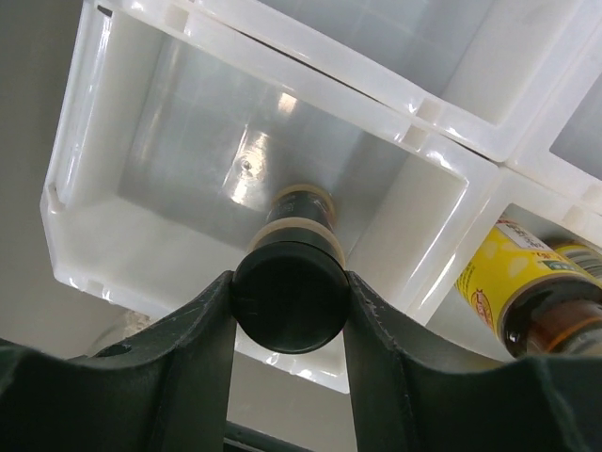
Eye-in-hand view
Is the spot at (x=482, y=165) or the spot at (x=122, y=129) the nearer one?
The spot at (x=482, y=165)

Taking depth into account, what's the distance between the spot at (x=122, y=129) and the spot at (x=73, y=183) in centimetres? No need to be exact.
4 cm

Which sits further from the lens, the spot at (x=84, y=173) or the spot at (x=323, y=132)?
The spot at (x=323, y=132)

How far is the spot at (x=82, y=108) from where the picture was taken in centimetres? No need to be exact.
16 cm

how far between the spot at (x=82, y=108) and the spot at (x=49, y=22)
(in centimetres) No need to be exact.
7 cm

